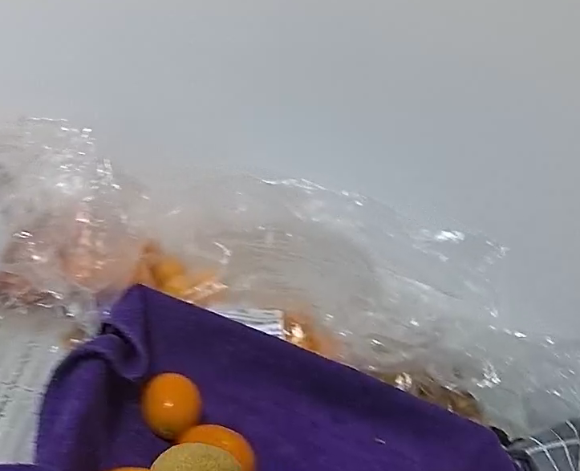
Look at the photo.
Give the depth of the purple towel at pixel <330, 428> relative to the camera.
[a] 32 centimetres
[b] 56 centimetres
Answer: a
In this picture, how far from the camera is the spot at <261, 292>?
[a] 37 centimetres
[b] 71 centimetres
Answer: a
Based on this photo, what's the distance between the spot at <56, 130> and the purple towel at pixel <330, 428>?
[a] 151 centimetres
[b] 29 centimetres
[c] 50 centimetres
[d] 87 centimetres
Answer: b
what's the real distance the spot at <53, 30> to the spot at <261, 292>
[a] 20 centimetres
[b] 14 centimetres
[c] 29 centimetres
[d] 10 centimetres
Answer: c
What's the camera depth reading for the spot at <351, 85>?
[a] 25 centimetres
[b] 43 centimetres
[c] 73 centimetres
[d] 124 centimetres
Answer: b
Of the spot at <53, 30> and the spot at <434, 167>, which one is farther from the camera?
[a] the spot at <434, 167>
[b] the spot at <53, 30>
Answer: a
